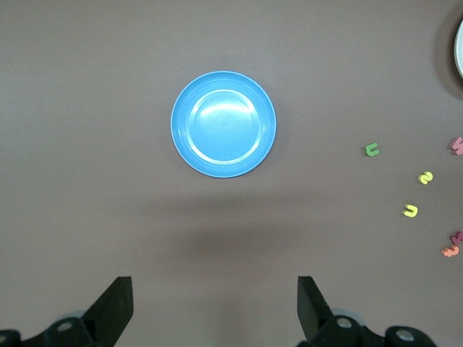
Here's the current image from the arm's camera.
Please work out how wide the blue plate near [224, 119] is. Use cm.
The estimated width of the blue plate near [224, 119] is 19.7cm.
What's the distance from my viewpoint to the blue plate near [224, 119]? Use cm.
The blue plate near [224, 119] is at a depth of 54.3cm.
